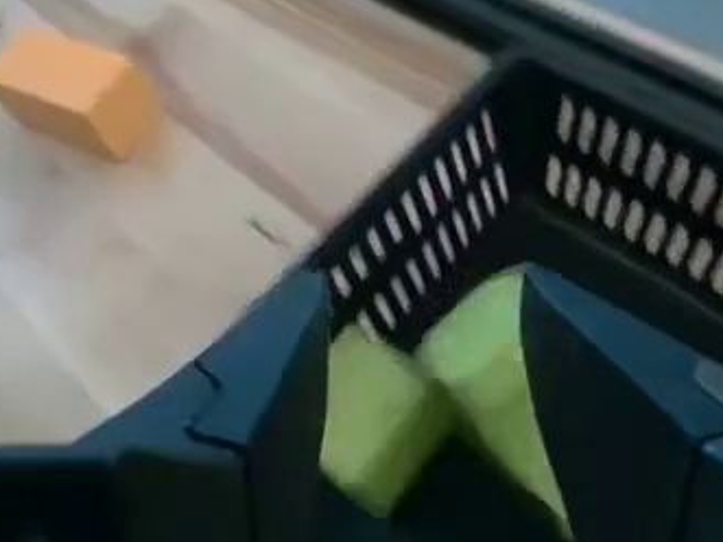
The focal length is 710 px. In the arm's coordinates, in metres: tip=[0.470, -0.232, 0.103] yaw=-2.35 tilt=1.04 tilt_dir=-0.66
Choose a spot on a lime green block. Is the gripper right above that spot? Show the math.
Lime green block: pixel (387, 407)
Going straight down, the gripper lands at: (481, 481)
Error right in the picture ~ -0.020 m
Error up in the picture ~ 0.011 m
Picture right, in the arm's axes = (cos(yaw), sin(yaw)) = (cos(-2.35), sin(-2.35)) = (-0.703, -0.711)
Picture up, in the arm's axes = (-sin(yaw), cos(yaw)) = (0.711, -0.703)
Move = error right * picture right + error up * picture up = -0.020 * (-0.703, -0.711) + 0.011 * (0.711, -0.703) = (0.022, 0.006) m
Goal = tip + move = (0.470, -0.232) + (0.022, 0.006) = (0.492, -0.226) m
Distance to move = sqrt(0.022**2 + 0.006**2) = 0.023 m
Lined up (within 0.02 m)? 0.023 >= 0.02, so no
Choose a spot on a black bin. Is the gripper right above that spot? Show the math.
Black bin: pixel (582, 175)
Going straight down, the gripper lands at: (481, 481)
Error right in the picture ~ 0.039 m
Error up in the picture ~ 0.080 m
Picture right, in the arm's axes = (cos(yaw), sin(yaw)) = (cos(-2.35), sin(-2.35)) = (-0.703, -0.711)
Picture up, in the arm's axes = (-sin(yaw), cos(yaw)) = (0.711, -0.703)
Move = error right * picture right + error up * picture up = 0.039 * (-0.703, -0.711) + 0.080 * (0.711, -0.703) = (0.029, -0.084) m
Goal = tip + move = (0.470, -0.232) + (0.029, -0.084) = (0.499, -0.316) m
Distance to move = sqrt(0.029**2 + (-0.084)**2) = 0.089 m
Lined up (within 0.02 m)? 0.089 >= 0.02, so no
